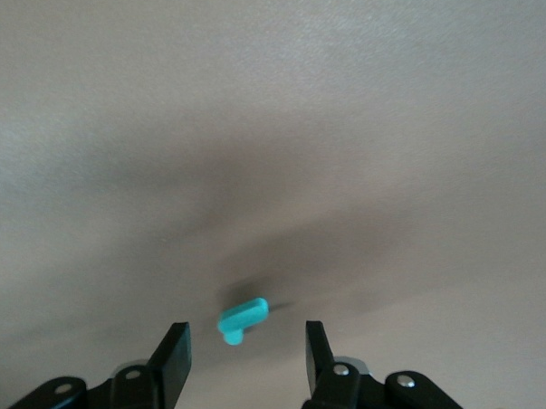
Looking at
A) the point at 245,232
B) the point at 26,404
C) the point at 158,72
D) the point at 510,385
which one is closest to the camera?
the point at 26,404

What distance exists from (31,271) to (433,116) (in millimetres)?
202

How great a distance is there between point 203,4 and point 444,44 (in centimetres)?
9.9

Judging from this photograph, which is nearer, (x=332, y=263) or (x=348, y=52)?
(x=348, y=52)

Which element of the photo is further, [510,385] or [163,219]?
[510,385]

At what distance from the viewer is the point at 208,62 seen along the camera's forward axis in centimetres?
14.4

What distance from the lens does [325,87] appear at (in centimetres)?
14.9

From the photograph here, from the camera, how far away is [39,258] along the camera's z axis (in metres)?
0.167

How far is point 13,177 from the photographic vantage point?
0.508ft

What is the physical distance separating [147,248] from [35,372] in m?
0.100

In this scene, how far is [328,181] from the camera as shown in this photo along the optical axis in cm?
16.1

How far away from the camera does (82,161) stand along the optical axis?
0.505ft

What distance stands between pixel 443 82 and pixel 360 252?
0.084 meters

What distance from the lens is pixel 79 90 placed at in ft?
0.476

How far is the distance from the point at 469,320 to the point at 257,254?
120 mm

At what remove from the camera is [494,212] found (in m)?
0.169

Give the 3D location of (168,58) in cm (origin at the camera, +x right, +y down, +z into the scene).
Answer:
(-4.3, -6.0, 14.3)

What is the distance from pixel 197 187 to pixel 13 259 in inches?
3.85

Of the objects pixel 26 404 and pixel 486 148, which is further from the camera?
pixel 486 148

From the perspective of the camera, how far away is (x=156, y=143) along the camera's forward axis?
0.153 meters

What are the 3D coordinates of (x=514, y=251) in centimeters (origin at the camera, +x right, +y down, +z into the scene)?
(12.1, 2.3, 17.5)

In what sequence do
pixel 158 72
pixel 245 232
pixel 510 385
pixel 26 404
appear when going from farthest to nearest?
1. pixel 510 385
2. pixel 245 232
3. pixel 158 72
4. pixel 26 404

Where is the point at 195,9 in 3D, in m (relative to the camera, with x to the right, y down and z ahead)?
(-0.031, -0.077, 0.138)
